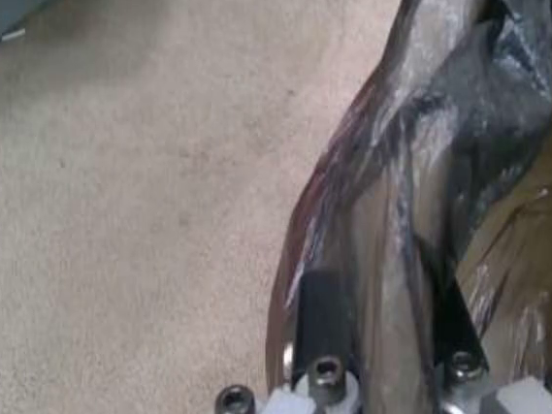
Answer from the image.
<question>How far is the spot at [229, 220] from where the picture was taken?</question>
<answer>Roughly 43 cm</answer>
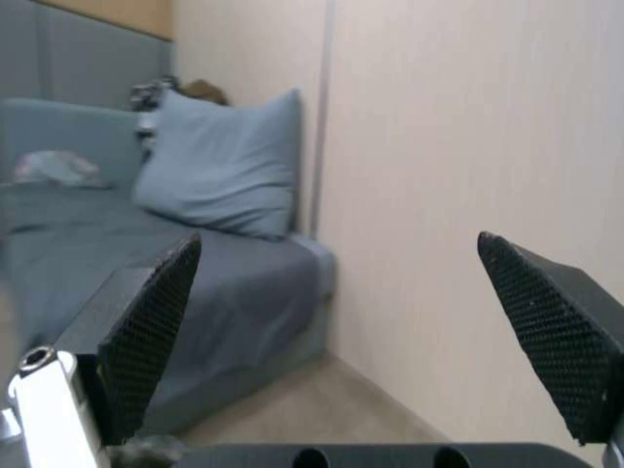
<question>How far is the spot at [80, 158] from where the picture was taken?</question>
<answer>Roughly 149 cm</answer>
